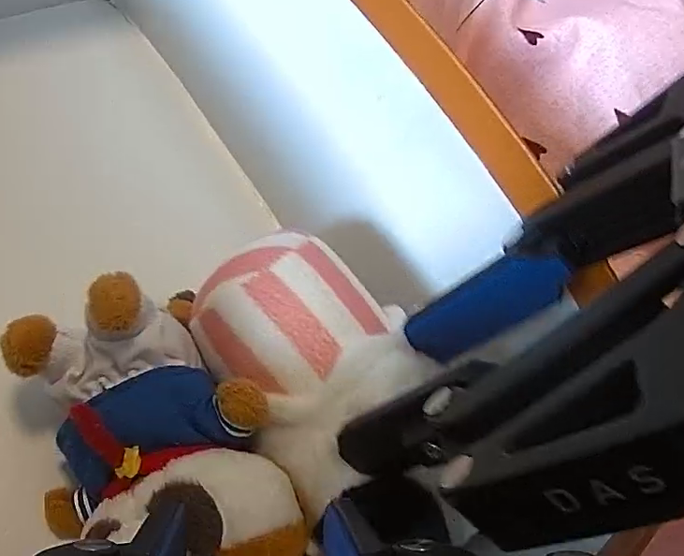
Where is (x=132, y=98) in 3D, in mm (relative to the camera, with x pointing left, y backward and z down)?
(84, -276, -75)

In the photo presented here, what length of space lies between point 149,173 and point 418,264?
10.8 centimetres

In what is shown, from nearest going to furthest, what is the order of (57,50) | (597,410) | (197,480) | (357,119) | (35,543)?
(597,410) → (197,480) → (35,543) → (357,119) → (57,50)

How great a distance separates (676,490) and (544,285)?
102 millimetres

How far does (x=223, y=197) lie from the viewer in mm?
273

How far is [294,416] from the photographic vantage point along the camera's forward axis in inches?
7.17

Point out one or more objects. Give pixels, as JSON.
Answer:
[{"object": "dog plush", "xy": [224, 541]}]

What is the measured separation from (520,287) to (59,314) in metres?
0.14

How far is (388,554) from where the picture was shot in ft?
0.35

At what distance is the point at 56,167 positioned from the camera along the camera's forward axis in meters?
0.24

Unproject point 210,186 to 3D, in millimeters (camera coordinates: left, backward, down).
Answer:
(51, -273, -36)

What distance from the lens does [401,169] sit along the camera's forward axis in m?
0.23

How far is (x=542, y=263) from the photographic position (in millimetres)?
184

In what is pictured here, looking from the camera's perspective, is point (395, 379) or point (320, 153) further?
point (320, 153)

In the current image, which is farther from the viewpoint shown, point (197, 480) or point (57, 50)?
point (57, 50)

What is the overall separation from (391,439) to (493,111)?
0.10 meters

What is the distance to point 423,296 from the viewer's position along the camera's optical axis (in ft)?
0.79

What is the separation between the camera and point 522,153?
19.5 centimetres
